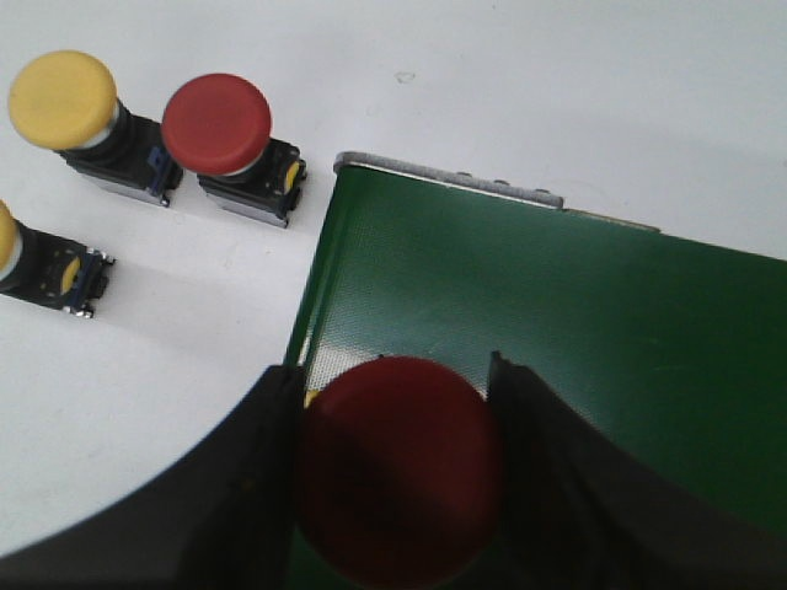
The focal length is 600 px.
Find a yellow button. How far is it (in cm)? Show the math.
Position in the image: (64, 95)
Edges: (9, 100), (116, 100)
Apparent span = 116 - 9 = 107 px
Physical span: about 3.7 cm
Distance = focal length * physical span / apparent span = 600 * 3.7 / 107 = 20.7 cm
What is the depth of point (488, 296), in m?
0.199
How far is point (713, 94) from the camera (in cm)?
28.8
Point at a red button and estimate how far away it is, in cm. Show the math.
Position in the image: (217, 117)
Edges: (161, 124), (271, 124)
Apparent span = 271 - 161 = 110 px
Physical span: about 3.8 cm
Distance = focal length * physical span / apparent span = 600 * 3.8 / 110 = 20.7 cm
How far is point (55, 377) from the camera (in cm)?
26.6
